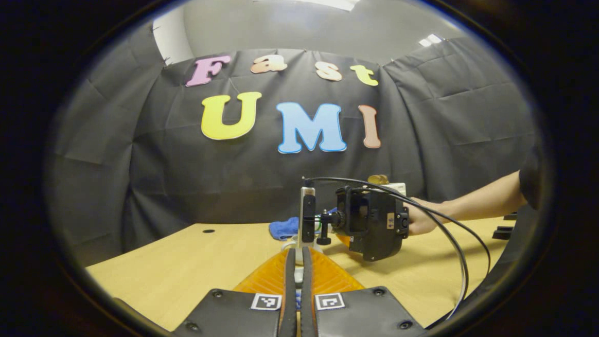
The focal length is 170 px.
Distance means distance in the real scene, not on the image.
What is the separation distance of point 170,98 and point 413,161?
1638 mm

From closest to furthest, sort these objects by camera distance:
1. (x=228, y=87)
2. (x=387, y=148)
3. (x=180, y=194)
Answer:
(x=180, y=194) < (x=228, y=87) < (x=387, y=148)

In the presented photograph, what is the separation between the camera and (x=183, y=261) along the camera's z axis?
296mm

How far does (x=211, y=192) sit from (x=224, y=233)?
0.867ft

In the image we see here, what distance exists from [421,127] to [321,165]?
758 mm

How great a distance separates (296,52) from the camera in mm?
989

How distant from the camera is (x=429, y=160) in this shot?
2.611 ft

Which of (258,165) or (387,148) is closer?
(258,165)

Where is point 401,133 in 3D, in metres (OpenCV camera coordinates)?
(0.672, -0.272, 0.928)

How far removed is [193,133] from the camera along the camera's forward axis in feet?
2.426

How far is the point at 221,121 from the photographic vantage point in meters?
0.769

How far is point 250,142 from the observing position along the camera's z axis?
791 millimetres

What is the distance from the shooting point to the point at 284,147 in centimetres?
81.6

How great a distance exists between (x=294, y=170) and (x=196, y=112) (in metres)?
0.670

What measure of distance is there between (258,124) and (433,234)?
92.1 centimetres

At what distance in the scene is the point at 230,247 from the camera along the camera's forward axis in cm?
44.2

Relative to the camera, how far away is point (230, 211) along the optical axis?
0.758 m

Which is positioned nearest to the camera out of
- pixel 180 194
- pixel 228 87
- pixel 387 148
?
pixel 180 194

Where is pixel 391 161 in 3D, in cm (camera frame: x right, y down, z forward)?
(58.0, -5.9, 93.3)

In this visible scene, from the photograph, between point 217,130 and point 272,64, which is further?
point 272,64

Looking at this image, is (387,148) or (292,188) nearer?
(292,188)

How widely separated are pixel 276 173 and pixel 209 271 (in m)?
0.592

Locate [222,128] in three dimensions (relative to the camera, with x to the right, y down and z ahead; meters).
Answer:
(-0.391, -0.235, 0.766)
